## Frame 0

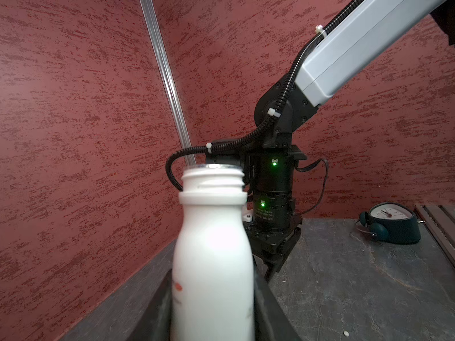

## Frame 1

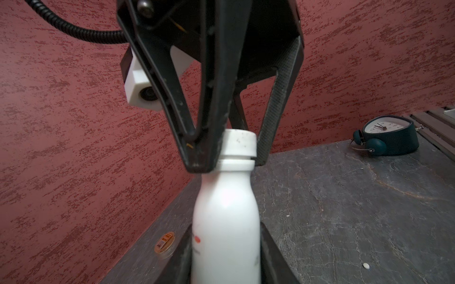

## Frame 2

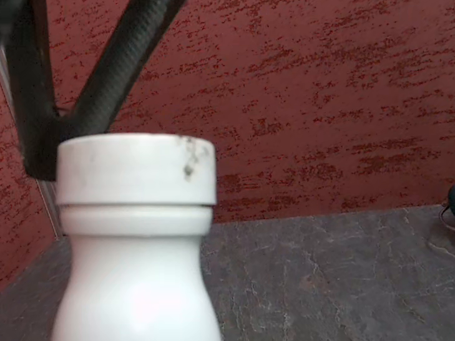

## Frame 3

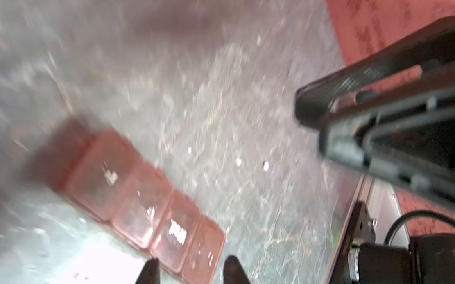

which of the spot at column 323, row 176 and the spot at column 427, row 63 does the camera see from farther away spot at column 323, row 176
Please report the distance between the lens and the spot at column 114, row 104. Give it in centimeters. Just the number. 17.1
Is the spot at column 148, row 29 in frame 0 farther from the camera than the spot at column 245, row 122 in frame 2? Yep.
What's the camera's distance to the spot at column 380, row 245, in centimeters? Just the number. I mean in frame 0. 46.3
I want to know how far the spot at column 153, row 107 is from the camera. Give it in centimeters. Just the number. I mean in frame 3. 19.5
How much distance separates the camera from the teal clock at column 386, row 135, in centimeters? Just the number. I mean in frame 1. 33.5
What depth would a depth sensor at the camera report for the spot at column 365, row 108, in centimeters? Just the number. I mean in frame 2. 60.8
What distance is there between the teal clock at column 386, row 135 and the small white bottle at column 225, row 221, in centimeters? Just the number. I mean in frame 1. 43.3
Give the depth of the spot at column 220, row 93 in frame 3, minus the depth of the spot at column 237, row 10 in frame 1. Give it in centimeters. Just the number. 20.5
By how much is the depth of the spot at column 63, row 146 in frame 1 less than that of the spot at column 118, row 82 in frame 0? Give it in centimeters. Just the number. 21.0
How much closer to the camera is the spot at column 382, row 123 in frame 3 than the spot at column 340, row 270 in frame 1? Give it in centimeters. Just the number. 12.0
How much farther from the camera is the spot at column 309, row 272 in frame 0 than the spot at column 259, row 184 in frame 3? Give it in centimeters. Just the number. 14.7
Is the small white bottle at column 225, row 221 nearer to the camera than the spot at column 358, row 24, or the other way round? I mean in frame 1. small white bottle at column 225, row 221
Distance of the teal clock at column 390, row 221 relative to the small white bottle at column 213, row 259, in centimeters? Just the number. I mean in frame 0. 52.9
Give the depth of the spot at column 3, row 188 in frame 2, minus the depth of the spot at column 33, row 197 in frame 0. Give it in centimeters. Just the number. 24.3
